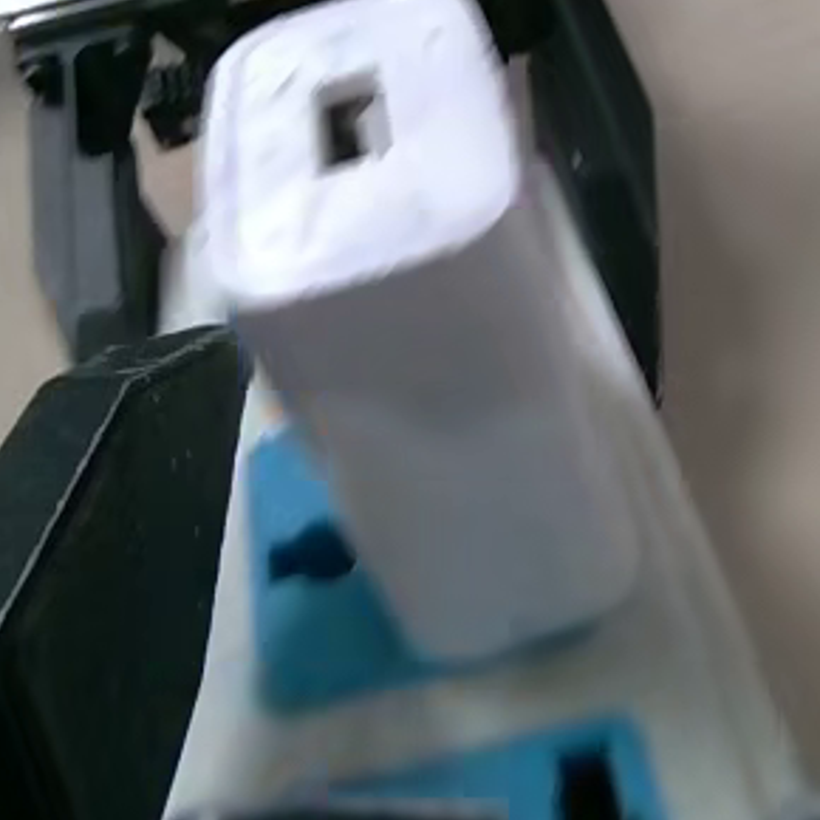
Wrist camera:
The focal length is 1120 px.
Side to side, the width of the charger at (411, 312) is about 28 mm.
Physically, the charger at (411, 312) is about 70 mm in length.
The charger at (411, 312) lies at roughly 94 mm from the camera.
